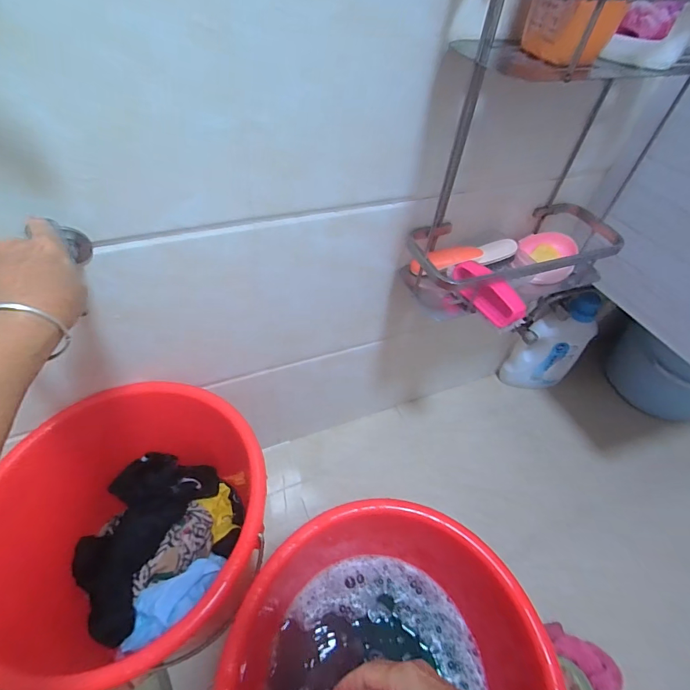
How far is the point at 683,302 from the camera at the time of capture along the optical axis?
0.622m

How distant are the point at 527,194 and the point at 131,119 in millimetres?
568

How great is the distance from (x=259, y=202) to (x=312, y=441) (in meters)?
0.613

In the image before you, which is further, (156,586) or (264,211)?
(156,586)

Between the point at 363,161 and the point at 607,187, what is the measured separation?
0.451 meters

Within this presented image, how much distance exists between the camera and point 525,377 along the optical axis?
104.6cm

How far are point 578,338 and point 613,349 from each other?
171 millimetres

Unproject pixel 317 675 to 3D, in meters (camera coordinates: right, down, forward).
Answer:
(-0.037, 0.441, 0.525)

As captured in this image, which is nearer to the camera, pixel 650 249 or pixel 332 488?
pixel 650 249

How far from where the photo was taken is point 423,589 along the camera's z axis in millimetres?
589

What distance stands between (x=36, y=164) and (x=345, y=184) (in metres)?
0.325

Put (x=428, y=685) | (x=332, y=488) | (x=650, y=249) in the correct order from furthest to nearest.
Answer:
(x=332, y=488) → (x=650, y=249) → (x=428, y=685)

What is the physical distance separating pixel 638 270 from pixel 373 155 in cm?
51.3

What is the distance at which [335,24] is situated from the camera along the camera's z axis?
0.382 meters

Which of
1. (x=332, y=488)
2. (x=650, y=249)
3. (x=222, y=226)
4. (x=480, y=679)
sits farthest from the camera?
(x=332, y=488)

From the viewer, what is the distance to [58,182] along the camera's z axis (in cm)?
38.2

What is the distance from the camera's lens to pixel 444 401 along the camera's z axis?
1.042m

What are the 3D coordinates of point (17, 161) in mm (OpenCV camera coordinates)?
(-300, -168, 360)

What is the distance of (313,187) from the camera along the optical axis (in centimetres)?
49.7

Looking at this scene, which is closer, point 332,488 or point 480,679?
point 480,679

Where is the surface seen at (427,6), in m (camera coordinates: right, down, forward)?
(0.083, -0.341, 0.396)

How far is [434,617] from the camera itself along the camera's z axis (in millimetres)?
566

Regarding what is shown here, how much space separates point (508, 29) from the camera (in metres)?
0.427
